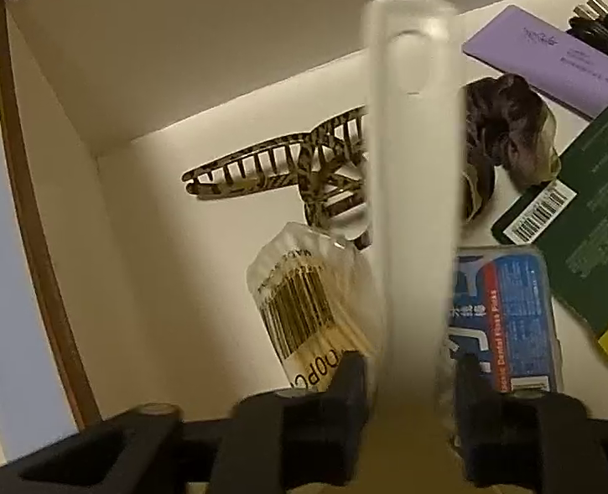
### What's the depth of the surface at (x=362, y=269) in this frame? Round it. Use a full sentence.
The distance from the camera to the surface at (x=362, y=269) is 22 cm.

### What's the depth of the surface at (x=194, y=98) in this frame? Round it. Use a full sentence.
The distance from the camera to the surface at (x=194, y=98) is 28 cm.

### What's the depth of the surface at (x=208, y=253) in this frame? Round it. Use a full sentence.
The distance from the camera to the surface at (x=208, y=253) is 26 cm.

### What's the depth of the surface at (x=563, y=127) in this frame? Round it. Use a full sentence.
The distance from the camera to the surface at (x=563, y=127) is 27 cm.

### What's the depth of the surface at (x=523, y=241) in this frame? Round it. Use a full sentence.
The distance from the camera to the surface at (x=523, y=241) is 24 cm.

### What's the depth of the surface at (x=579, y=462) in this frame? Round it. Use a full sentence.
The distance from the camera to the surface at (x=579, y=462) is 7 cm.

